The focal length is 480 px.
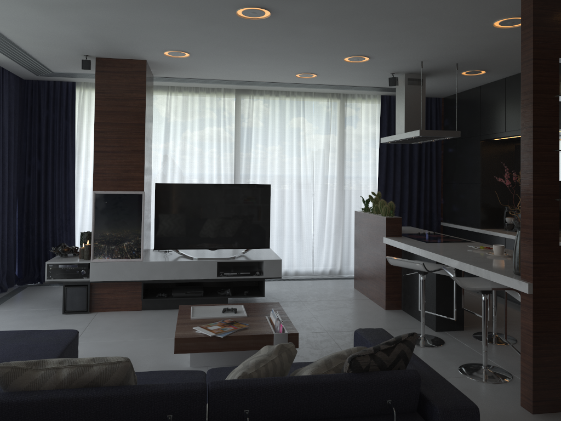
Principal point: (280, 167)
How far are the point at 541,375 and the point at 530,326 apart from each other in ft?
0.92

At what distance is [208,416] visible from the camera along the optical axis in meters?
1.76

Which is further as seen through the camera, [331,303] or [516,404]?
[331,303]

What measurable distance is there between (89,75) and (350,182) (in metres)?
3.66

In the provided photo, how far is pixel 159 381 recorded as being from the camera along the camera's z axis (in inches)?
97.1

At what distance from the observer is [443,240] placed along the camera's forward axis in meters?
4.80

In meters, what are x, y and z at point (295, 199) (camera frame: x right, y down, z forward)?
(0.21, 0.44, 6.72)

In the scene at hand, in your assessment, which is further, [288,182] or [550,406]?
[288,182]

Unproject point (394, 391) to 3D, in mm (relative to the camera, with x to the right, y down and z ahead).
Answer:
(436, 859, 1857)

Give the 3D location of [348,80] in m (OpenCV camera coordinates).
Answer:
(0.82, -1.05, 5.85)

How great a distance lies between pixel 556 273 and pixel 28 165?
19.0 ft

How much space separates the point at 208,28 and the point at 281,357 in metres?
2.74

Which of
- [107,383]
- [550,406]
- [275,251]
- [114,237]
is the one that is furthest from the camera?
[275,251]

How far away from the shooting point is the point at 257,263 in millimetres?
5515

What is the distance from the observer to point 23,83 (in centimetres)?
608

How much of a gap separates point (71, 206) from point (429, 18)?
4809 mm

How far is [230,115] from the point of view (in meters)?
6.58

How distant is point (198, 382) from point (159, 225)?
3.48 meters

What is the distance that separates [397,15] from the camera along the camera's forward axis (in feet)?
11.6

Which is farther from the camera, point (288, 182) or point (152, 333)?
point (288, 182)

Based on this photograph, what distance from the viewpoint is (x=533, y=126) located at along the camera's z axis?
2.86 metres

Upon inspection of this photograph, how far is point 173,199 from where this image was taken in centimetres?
512

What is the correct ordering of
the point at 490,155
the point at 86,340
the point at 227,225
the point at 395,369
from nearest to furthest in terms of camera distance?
the point at 395,369 < the point at 86,340 < the point at 227,225 < the point at 490,155
